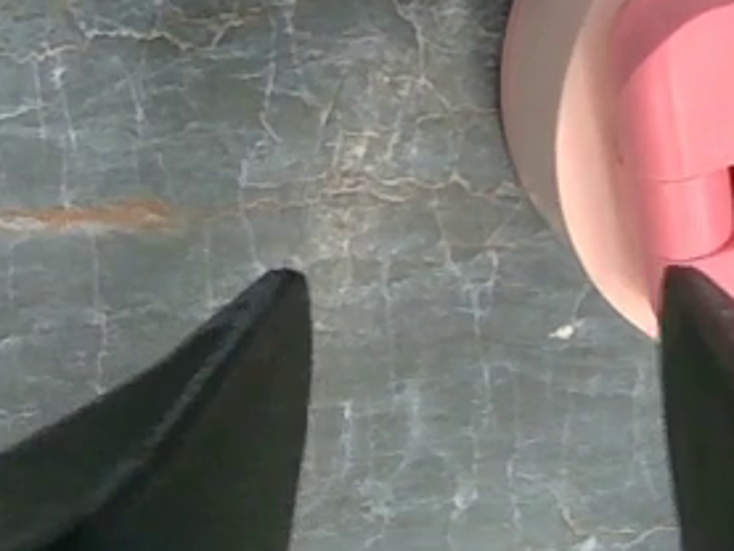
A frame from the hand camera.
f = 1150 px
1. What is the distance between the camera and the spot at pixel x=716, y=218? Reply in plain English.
6.5 inches, roughly.
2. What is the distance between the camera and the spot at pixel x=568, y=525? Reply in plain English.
10.0 inches, roughly.
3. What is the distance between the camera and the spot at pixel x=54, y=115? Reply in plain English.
7.4 inches, roughly.
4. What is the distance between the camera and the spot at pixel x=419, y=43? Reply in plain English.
7.6 inches, roughly.
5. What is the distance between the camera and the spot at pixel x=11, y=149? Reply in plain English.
7.4 inches, roughly.
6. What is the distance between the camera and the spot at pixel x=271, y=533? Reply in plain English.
4.8 inches, roughly.
